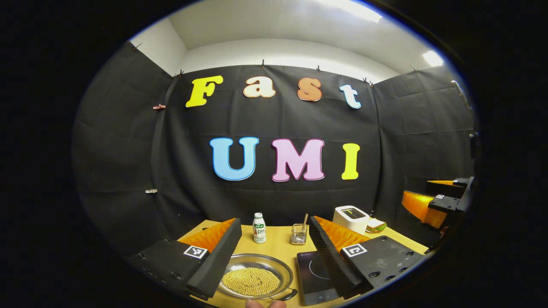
How far from the camera would you say the spot at pixel (x=240, y=85) is, in millimetres? Leave out the unit. 911
How far back from the lens is the green label at (x=259, y=228), in millimetres? Leave out the unit. 574
Compute the norm of the vector from the light wooden table at (x=278, y=243) to the green label at (x=259, y=228). In millimetres, please. Leave out the unit. 146
